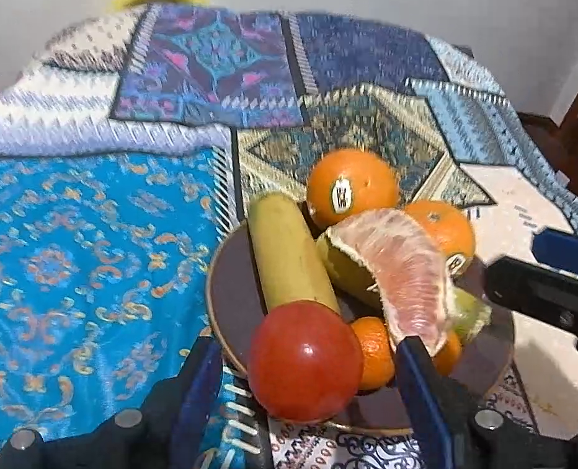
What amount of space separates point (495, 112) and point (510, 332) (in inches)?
14.52

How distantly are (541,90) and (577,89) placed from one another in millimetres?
233

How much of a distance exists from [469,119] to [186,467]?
475 millimetres

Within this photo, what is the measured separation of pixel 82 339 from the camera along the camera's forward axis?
0.18m

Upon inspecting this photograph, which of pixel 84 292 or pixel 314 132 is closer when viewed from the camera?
pixel 84 292

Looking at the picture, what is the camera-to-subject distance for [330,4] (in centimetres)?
112.3

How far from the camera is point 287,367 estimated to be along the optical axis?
0.437ft

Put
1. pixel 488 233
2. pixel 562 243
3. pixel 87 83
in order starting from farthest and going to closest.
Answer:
pixel 87 83 > pixel 488 233 > pixel 562 243

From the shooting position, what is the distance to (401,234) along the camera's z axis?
0.20 metres

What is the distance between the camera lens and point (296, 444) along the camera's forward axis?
172 millimetres

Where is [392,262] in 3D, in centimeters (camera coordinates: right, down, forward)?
(5.4, 1.4, 19.3)

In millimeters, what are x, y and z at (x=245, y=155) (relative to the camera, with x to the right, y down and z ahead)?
(-40, -71, 339)

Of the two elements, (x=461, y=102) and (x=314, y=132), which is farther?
(x=461, y=102)

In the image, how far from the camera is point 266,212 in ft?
0.77

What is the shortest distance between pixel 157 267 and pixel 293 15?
45.5 centimetres

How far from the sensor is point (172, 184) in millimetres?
290

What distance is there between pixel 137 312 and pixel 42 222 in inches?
4.20

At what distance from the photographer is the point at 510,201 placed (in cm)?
33.0

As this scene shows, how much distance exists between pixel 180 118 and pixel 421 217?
241 mm

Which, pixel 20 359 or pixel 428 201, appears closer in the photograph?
pixel 20 359

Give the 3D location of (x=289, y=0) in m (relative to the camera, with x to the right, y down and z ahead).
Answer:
(-0.007, -0.770, 1.085)

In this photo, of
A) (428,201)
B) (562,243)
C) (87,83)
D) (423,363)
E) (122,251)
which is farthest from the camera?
(87,83)

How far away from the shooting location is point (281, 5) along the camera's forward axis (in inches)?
43.13
